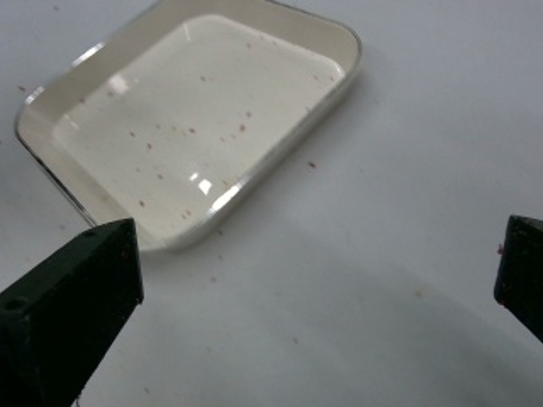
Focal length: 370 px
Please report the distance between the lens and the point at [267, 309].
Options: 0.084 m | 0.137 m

0.137 m

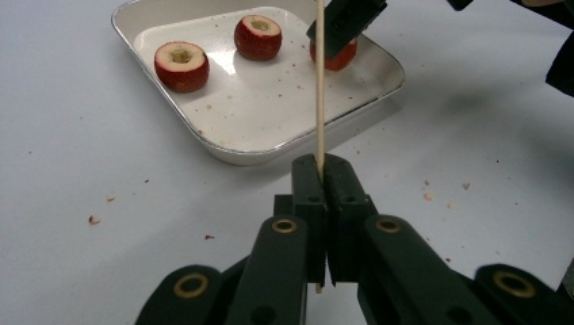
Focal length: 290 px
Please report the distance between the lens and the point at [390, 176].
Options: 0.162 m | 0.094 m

0.162 m

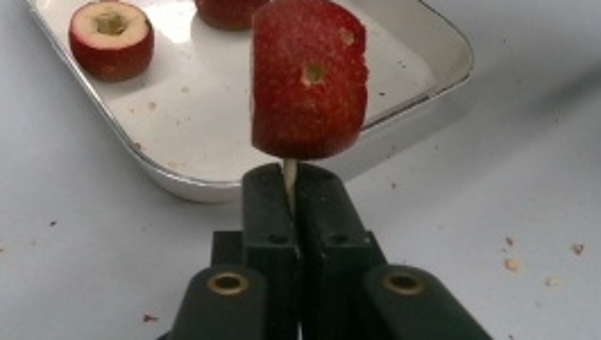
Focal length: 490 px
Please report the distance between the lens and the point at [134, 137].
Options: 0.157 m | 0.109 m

0.157 m

